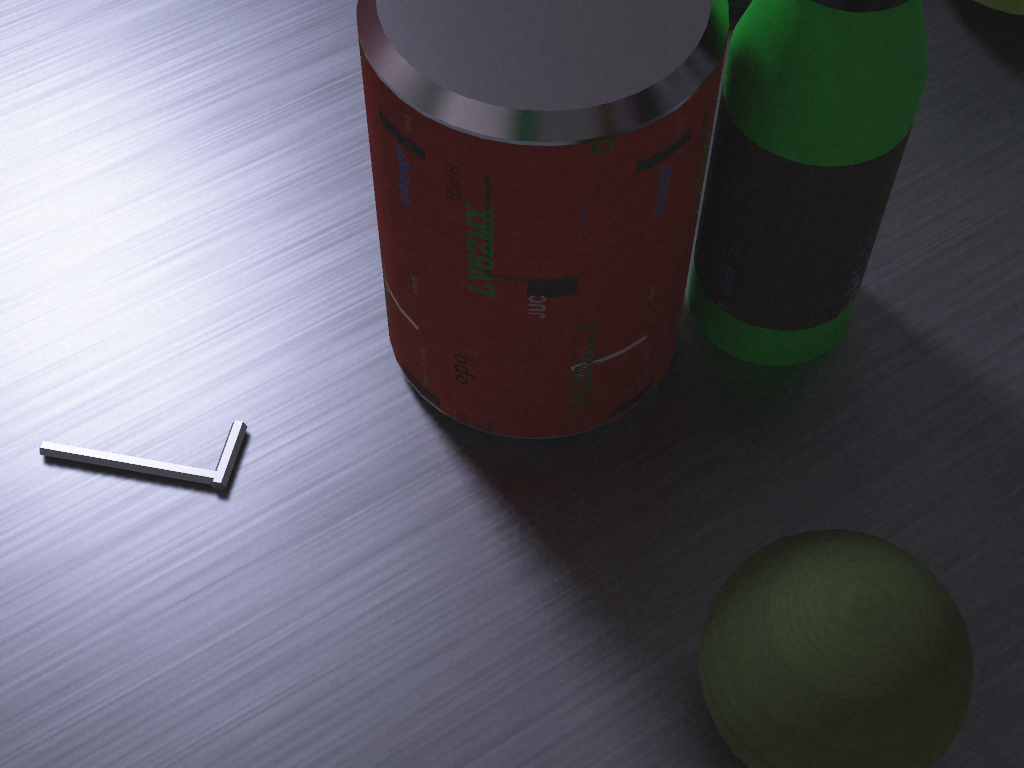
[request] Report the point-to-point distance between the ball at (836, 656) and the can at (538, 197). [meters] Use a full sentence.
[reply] The actual distance between the ball at (836, 656) and the can at (538, 197) is close to 0.103 m.
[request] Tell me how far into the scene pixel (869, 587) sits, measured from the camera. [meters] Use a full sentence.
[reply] From where the picture was taken, pixel (869, 587) is about 0.278 m away.
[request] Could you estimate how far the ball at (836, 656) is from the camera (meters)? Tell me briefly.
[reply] The camera depth at the ball at (836, 656) is 0.272 m.
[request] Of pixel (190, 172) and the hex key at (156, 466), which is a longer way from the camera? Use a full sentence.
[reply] For pixel (190, 172) versus the hex key at (156, 466), the deeper object is pixel (190, 172).
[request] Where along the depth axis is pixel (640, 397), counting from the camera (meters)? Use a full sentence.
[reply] From the viewpoint of this photo, pixel (640, 397) is 0.359 m away.
